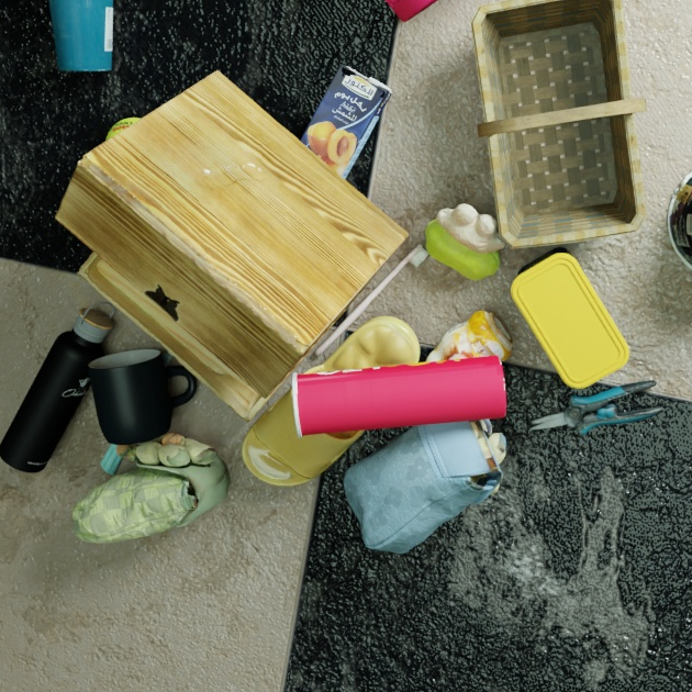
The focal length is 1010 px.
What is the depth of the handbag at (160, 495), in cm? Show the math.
Endpoints: (72, 519), (227, 467)
Physical span ≈ 19.4 cm
Span in pixels = √((227 - 72)² + (519 - 467)²) = 163 px
Distance from the camera = focal length · physical span / span in pixels = 1010 · 19.4 / 163 = 120.2 cm
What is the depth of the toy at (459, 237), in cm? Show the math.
Endpoints: (427, 224), (499, 266)
Physical span ≈ 9.1 cm
Span in pixels = √((499 - 427)² + (266 - 224)²) = 83 px
Distance from the camera = focal length · physical span / span in pixels = 1010 · 9.1 / 83 = 110.7 cm
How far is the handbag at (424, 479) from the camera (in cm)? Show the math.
Endpoints: (359, 525), (502, 433)
Physical span ≈ 19.3 cm
Span in pixels = √((502 - 359)² + (525 - 433)²) = 170 px
Distance from the camera = focal length · physical span / span in pixels = 1010 · 19.3 / 170 = 114.7 cm
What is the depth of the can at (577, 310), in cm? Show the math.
Endpoints: (534, 262), (604, 377)
Physical span ≈ 14.4 cm
Span in pixels = √((604 - 534)² + (377 - 262)²) = 135 px
Distance from the camera = focal length · physical span / span in pixels = 1010 · 14.4 / 135 = 107.7 cm
